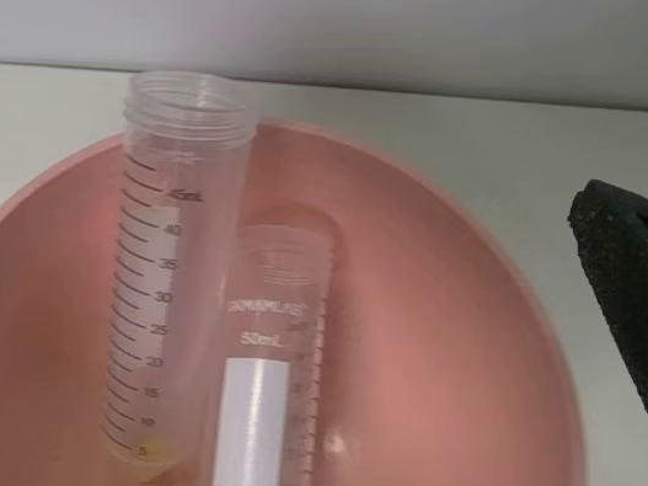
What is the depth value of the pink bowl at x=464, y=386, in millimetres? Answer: approx. 217 millimetres
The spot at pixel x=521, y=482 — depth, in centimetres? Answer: approx. 19.2 centimetres
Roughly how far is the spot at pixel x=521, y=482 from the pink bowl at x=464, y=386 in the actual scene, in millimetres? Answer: approx. 32 millimetres
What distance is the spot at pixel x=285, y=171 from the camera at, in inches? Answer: approx. 8.6 inches
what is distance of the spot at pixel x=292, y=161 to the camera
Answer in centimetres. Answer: approx. 21.4 centimetres
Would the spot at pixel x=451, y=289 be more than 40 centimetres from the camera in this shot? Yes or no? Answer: no
